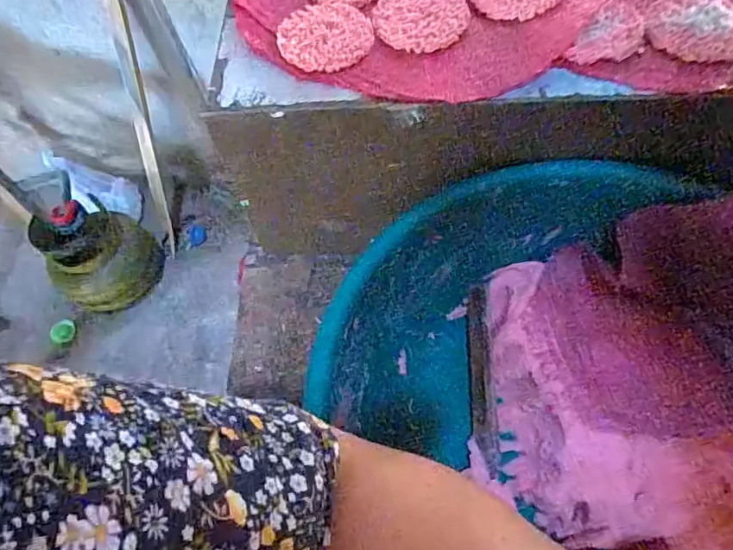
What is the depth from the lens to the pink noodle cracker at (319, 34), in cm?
44.4
